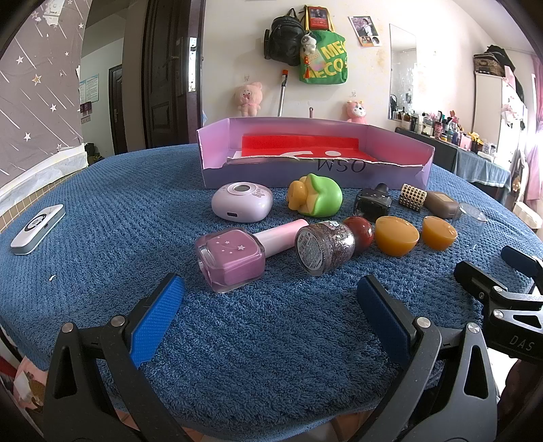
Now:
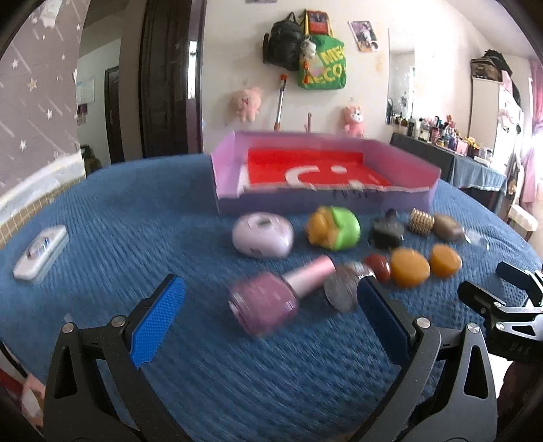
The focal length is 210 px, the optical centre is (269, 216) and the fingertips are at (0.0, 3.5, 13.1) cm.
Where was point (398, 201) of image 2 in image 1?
[389, 177]
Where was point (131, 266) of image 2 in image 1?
[117, 233]
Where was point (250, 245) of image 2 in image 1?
[227, 209]
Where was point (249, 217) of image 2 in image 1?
[230, 185]
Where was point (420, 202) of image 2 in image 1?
[412, 179]
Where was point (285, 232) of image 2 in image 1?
[263, 197]
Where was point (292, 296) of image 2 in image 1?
[259, 250]
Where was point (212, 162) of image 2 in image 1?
[199, 138]
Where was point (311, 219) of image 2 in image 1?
[290, 185]
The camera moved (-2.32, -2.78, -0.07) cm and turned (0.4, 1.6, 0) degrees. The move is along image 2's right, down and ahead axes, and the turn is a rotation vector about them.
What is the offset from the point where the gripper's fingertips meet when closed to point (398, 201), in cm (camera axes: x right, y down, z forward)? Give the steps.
Same point in image 1: (389, 177)
Lens distortion: too large to triangulate
Depth by eye ≈ 23.5 cm
Right of the camera ≈ 16.8 cm
Down from the camera ≈ -2.0 cm
Offset = (right, down, depth) − fingertips = (16.8, -2.0, 23.5) − (0.0, 3.5, 13.1) = (16.8, -5.5, 10.4) cm
If I closed now, would that point be between the fingertips? no
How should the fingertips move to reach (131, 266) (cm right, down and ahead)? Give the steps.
Same point in image 1: (117, 233)
Lens distortion: too large to triangulate
Depth by eye ≈ 15.0 cm
Right of the camera ≈ -12.0 cm
Down from the camera ≈ 4.3 cm
Offset = (right, down, depth) − fingertips = (-12.0, 4.3, 15.0) − (0.0, 3.5, 13.1) = (-12.0, 0.8, 1.9) cm
If I closed now, would that point be between the fingertips? no
